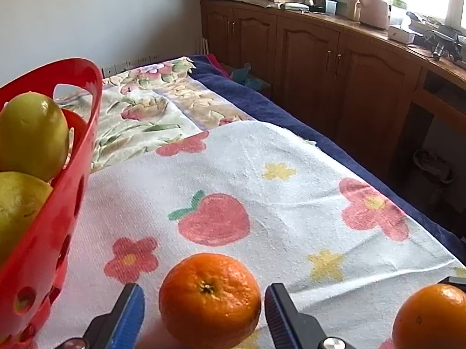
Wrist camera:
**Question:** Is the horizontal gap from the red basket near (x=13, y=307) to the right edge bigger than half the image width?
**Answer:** yes

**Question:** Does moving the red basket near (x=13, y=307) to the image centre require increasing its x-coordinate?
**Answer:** yes

